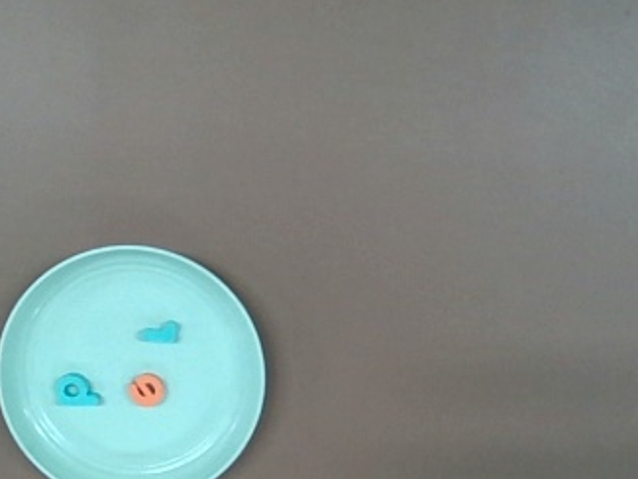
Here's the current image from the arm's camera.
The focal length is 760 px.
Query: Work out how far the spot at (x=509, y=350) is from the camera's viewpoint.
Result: roughly 59.1 cm
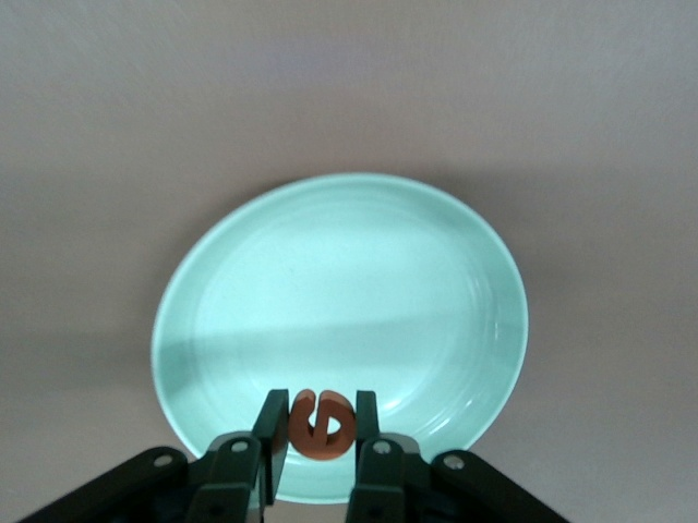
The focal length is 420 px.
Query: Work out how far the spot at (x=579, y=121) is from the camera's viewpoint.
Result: roughly 22.2 cm
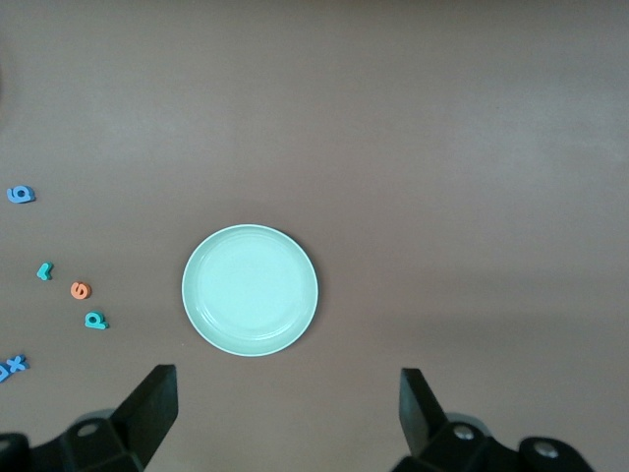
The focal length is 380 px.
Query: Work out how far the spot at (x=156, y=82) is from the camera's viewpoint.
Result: roughly 54.0 cm
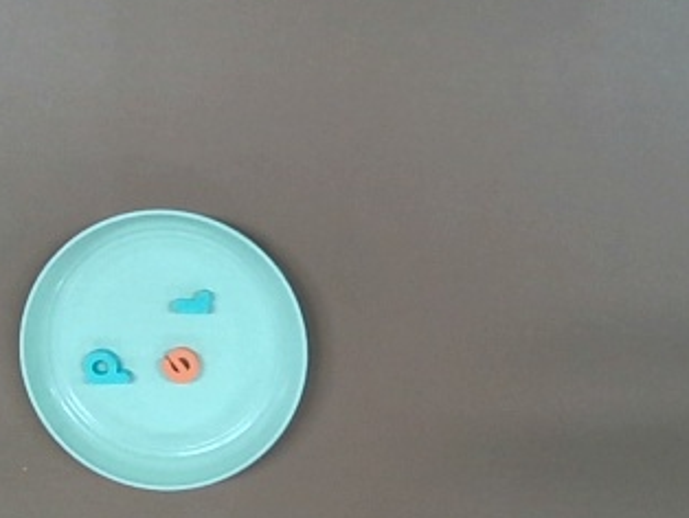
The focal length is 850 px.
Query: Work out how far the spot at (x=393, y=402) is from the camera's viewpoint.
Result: roughly 60.8 cm
